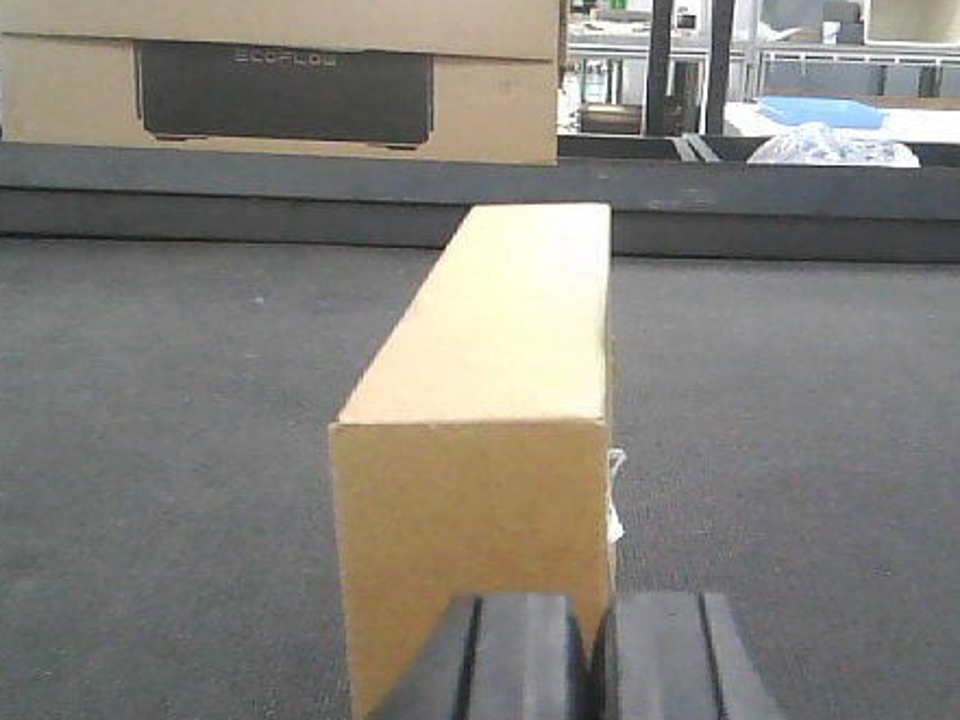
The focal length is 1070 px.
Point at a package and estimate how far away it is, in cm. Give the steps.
Pixel: (471, 436)
Edge pixels: (331, 463), (608, 461)
Size in the image = √((608 - 331)² + (463 - 461)²) = 277 px
Real size ≈ 5.1 cm
Distance from the camera = focal length × real size / size in the image = 1070 × 5.1 / 277 = 19.7 cm
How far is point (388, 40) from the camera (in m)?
0.898
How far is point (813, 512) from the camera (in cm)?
49.7
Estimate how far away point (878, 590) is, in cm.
43.5
